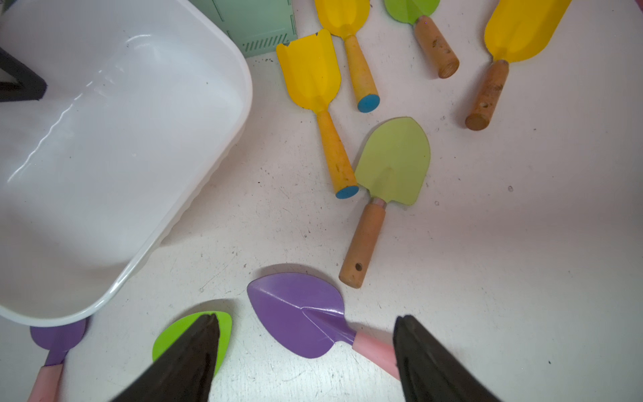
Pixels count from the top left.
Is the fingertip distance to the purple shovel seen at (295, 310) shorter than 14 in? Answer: yes
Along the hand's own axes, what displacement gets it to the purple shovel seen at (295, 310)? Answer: 0.7 in to the left, 4.3 in down, 3.8 in forward
